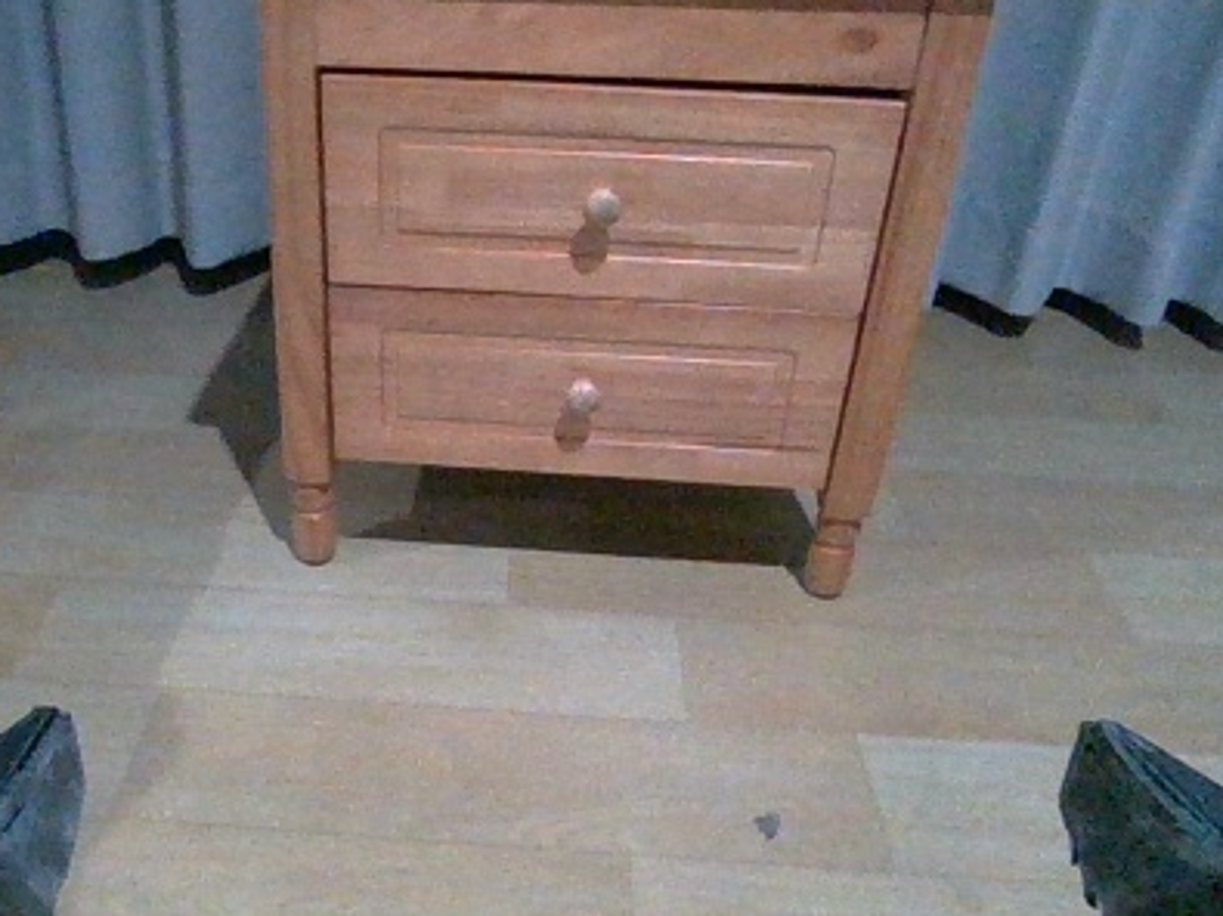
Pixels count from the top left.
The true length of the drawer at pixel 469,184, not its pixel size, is 14.2 in.
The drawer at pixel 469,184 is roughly 5.3 in across.
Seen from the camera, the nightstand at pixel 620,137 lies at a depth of 30.9 in.
